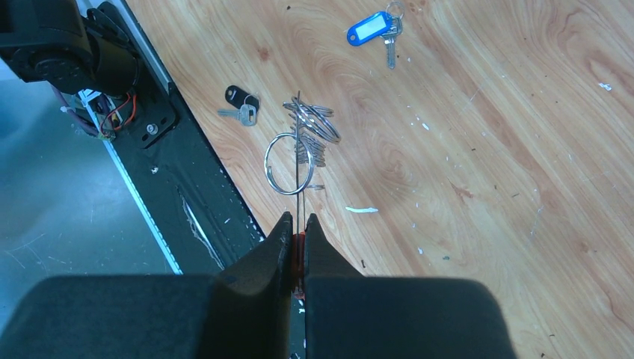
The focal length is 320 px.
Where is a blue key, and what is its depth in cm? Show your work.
Location: (375, 25)
Endpoints: (348, 39), (391, 17)
Apparent span = √((391 − 348)² + (39 − 17)²) = 48 px
Physical span ≈ 4.8 cm
Distance from the camera = focal length × physical span / apparent span = 320 × 4.8 / 48 = 32.0 cm
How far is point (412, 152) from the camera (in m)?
0.326
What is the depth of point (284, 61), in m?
0.363
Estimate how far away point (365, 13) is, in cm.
33.8
